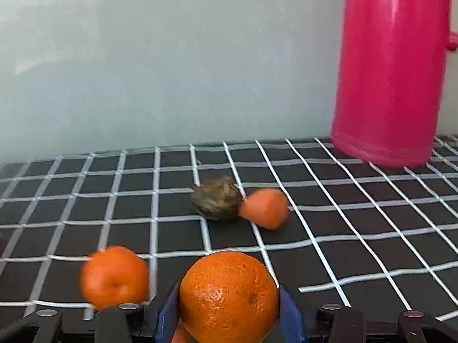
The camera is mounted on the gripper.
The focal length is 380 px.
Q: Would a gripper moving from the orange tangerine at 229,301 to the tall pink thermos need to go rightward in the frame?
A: yes
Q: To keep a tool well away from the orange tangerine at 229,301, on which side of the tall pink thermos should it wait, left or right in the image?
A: right
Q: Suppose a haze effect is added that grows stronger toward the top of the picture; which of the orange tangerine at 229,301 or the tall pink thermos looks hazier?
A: the tall pink thermos
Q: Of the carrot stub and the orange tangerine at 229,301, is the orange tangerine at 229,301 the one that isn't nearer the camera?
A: no
